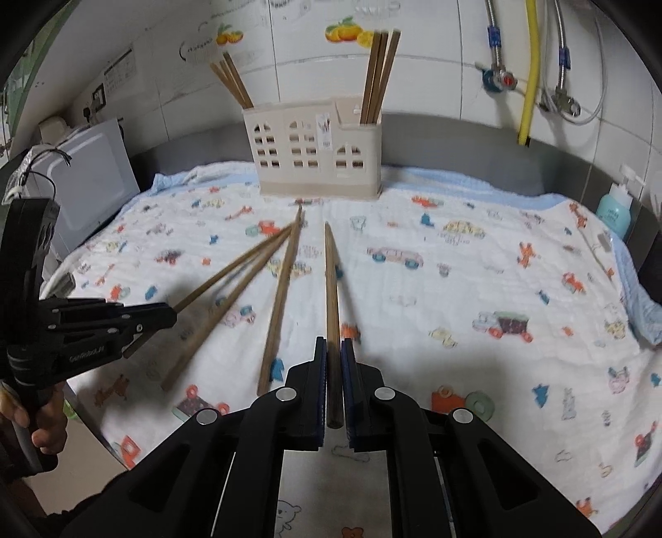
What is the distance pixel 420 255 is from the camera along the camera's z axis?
245 millimetres

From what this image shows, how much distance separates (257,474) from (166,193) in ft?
2.04

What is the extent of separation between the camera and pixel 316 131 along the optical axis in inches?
11.28

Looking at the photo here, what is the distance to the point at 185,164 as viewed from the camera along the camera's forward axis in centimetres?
49.8

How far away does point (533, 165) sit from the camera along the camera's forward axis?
1.046 feet

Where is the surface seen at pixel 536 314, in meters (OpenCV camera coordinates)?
(0.188, 0.030, 0.174)

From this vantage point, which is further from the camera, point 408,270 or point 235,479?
point 408,270

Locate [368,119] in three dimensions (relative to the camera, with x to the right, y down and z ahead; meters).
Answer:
(0.046, -0.196, 0.260)

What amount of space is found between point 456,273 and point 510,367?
0.10 m

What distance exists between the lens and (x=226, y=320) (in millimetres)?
203

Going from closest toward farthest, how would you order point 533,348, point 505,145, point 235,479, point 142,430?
1. point 235,479
2. point 142,430
3. point 533,348
4. point 505,145

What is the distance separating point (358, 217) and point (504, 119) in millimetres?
345

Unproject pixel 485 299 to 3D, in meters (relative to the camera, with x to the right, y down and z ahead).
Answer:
(0.137, 0.016, 0.195)

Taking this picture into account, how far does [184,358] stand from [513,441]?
0.25m

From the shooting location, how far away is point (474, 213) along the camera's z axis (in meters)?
0.30

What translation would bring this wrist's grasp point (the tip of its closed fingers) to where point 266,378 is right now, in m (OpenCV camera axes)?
(-0.045, 0.030, 0.032)

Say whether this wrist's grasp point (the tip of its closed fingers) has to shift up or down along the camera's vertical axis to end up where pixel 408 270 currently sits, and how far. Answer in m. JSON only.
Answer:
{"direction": "up", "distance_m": 0.047}

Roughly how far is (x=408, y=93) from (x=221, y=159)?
405mm

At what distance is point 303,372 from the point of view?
94 mm

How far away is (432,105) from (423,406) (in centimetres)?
44.7

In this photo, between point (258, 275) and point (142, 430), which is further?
point (258, 275)

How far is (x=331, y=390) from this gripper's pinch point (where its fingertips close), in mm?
21

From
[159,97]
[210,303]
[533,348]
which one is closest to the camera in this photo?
[533,348]

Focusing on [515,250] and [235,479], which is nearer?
[235,479]

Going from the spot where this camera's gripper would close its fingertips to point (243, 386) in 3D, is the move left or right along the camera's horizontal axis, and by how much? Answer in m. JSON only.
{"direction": "left", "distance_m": 0.061}

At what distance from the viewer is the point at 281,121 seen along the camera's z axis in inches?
11.32

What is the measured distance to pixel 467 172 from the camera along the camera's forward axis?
37.9cm
